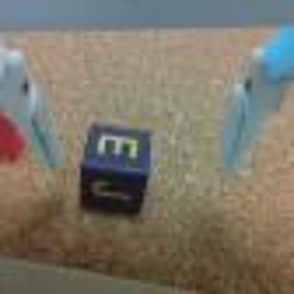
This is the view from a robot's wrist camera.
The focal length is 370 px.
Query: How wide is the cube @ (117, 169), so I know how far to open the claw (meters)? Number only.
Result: 0.03
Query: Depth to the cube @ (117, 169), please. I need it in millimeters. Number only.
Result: 186
